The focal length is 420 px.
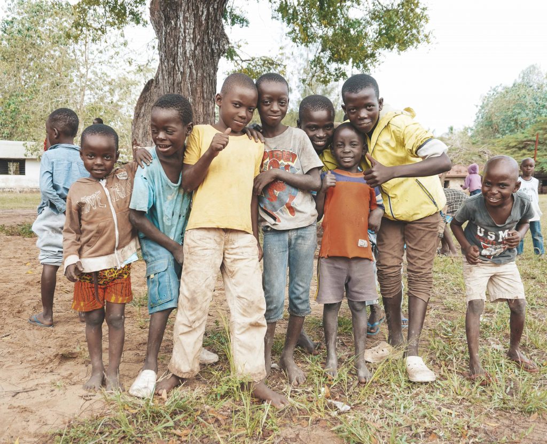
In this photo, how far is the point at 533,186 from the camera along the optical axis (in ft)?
23.3

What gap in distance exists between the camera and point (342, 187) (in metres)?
2.77

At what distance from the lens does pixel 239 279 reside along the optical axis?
2.47 metres

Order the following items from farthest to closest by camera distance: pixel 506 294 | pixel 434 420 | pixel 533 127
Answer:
pixel 533 127
pixel 506 294
pixel 434 420

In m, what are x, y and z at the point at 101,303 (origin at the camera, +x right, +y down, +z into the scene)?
(-1.03, 0.49, 2.52)

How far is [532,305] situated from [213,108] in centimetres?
445

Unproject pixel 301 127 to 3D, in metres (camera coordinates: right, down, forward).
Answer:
(0.19, -0.66, 2.94)

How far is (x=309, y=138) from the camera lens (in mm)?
2861

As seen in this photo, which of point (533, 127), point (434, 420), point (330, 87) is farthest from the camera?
point (533, 127)

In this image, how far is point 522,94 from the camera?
4844cm

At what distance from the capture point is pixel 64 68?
1914 cm

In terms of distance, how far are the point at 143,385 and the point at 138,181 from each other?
1.17 metres

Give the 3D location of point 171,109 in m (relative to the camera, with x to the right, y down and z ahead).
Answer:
(-0.58, -0.65, 2.42)

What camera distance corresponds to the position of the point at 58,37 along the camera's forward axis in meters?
18.6

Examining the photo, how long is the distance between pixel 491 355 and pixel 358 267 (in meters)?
1.18

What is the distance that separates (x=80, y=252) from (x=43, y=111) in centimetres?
1866

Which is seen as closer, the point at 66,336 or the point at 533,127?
the point at 66,336

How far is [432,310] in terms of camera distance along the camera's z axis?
4.14 metres

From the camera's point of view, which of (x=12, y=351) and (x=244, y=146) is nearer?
(x=244, y=146)

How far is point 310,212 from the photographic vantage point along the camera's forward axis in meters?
2.70

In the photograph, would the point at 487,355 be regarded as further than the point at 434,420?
Yes

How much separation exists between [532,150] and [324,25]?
31.8m

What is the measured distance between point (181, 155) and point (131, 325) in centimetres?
176
